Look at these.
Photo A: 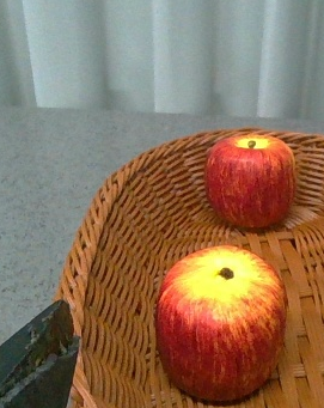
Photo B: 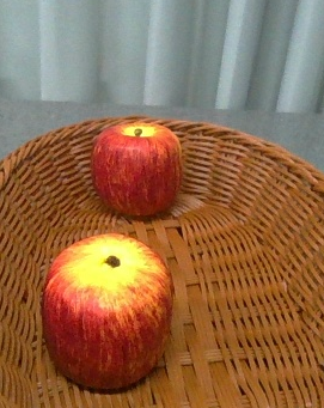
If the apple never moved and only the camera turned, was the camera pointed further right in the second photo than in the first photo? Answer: Yes.
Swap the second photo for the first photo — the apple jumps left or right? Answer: Right.
